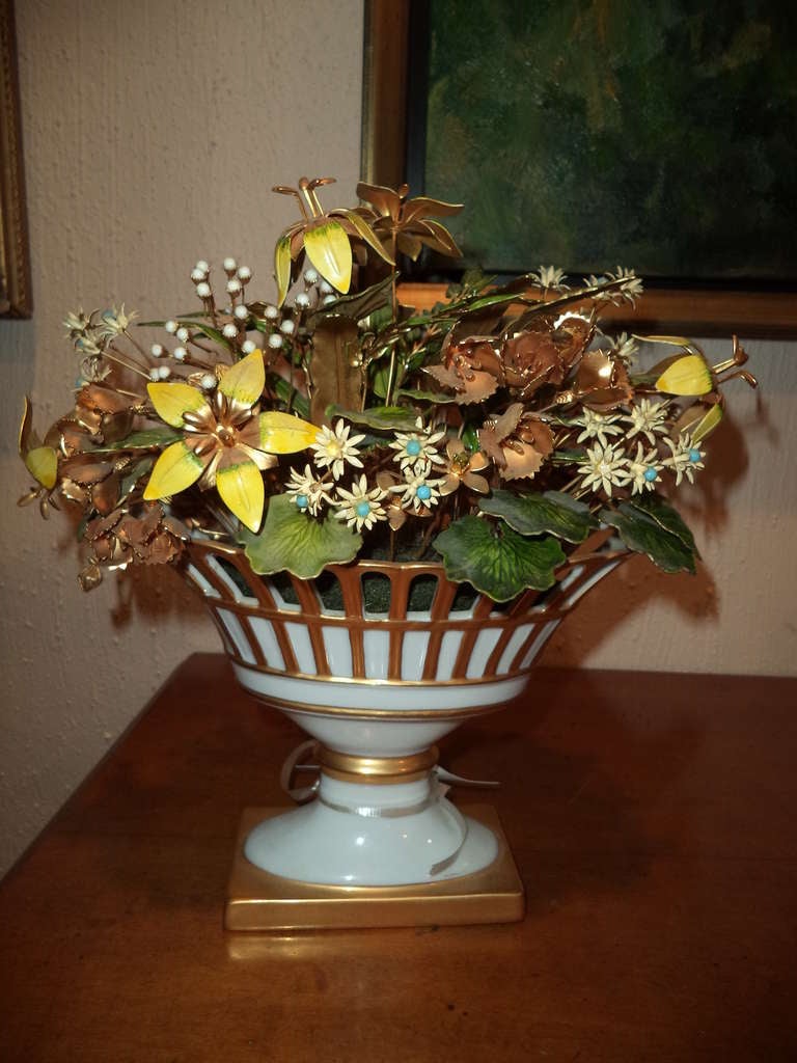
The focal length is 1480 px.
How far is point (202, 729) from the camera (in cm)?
91.9
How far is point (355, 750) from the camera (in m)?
0.70
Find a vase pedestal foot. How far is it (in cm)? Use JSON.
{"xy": [370, 902], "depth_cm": 68.1}
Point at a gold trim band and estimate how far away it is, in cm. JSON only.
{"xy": [377, 766], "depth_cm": 70.7}
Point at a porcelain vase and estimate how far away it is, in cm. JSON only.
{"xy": [380, 700], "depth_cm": 66.6}
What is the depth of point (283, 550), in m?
0.62
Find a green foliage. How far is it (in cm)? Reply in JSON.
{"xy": [497, 559], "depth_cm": 61.9}
